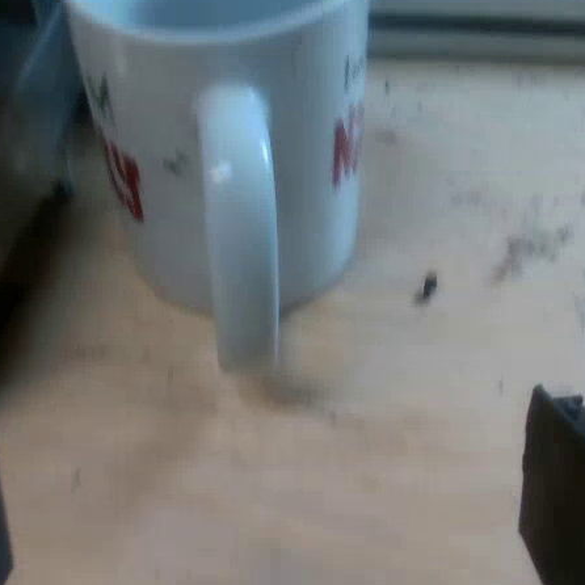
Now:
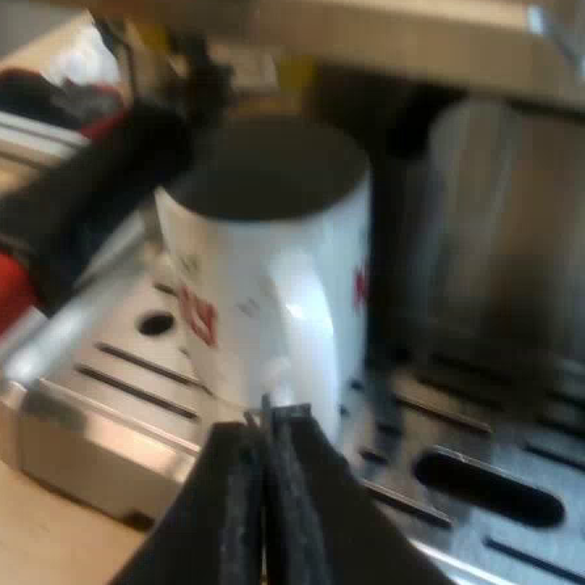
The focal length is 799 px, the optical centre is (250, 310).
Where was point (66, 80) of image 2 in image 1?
out of view
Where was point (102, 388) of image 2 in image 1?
out of view
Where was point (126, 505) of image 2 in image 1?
out of view
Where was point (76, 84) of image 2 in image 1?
out of view
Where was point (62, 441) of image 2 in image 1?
out of view
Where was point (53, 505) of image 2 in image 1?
out of view
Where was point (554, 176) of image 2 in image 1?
out of view
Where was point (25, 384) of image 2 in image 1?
out of view
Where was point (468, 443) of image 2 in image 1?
out of view
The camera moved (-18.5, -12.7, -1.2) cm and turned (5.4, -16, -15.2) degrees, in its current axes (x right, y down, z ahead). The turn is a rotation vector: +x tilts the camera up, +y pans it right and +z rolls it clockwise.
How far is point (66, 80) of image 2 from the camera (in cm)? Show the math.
Same point in image 1: out of view, so can't triangulate
Estimated depth ≈ 66.6 cm
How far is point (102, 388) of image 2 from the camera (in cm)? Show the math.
Same point in image 1: out of view, so can't triangulate
Estimated depth ≈ 35.6 cm
